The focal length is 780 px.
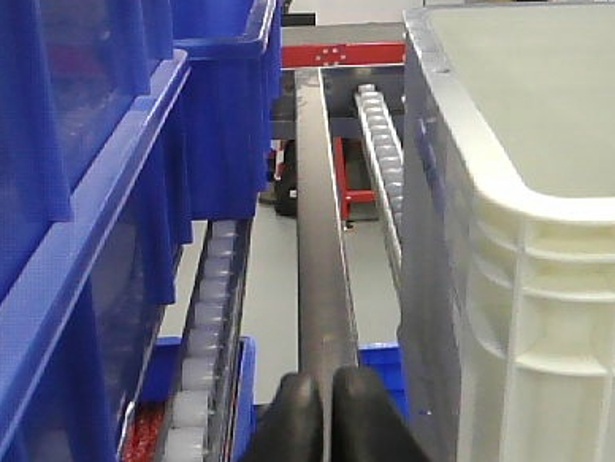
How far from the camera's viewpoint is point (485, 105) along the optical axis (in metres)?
0.487

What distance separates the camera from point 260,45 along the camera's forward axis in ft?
2.104

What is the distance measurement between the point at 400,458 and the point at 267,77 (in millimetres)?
698

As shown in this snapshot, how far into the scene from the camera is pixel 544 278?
215mm

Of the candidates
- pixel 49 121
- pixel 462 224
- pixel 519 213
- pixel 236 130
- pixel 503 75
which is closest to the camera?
pixel 519 213

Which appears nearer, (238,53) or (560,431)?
(560,431)

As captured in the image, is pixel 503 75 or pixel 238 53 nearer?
pixel 503 75

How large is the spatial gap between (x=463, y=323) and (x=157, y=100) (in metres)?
0.290

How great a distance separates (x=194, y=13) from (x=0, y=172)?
762mm

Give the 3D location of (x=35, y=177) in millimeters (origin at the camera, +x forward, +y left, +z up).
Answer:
(307, 105, 21)

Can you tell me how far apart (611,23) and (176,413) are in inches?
13.76

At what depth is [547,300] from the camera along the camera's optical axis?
21.9cm

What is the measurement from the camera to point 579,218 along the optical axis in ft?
0.669

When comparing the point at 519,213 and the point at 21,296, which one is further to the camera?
the point at 21,296

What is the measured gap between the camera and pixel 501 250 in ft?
0.723

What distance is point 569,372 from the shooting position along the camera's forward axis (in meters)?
0.229

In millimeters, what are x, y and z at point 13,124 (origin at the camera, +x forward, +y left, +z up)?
(289, 107, 39)

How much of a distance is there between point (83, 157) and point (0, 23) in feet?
0.311

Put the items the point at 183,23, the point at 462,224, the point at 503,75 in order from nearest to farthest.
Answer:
the point at 462,224 < the point at 503,75 < the point at 183,23

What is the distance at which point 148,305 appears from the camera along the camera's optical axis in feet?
1.754

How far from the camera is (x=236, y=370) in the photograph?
21.20 inches

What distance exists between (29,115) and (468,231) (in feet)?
0.571

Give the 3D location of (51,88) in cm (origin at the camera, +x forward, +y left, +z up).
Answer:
(31.5, 10.1, 5.7)
